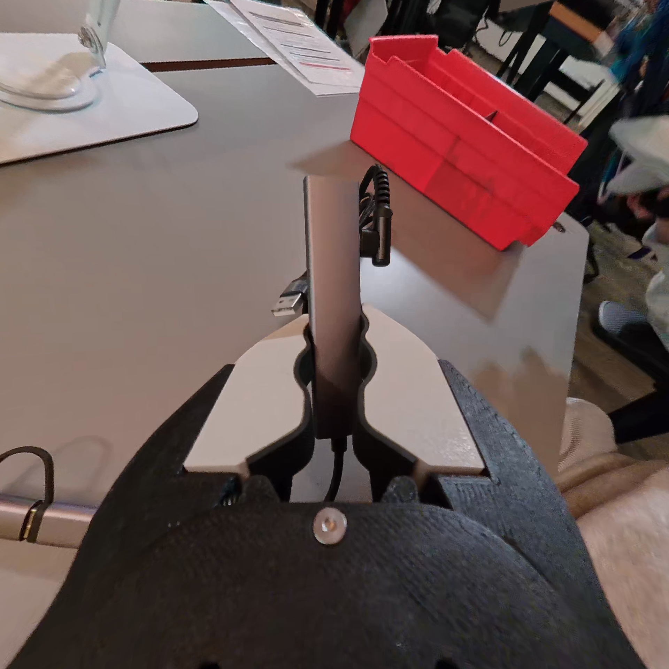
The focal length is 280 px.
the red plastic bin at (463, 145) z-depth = 0.322 m
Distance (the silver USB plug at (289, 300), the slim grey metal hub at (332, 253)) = 0.064 m
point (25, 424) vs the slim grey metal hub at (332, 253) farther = point (25, 424)
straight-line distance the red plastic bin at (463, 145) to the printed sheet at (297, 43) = 0.424 m
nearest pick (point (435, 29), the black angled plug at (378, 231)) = the black angled plug at (378, 231)
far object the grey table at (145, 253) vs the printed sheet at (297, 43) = the printed sheet
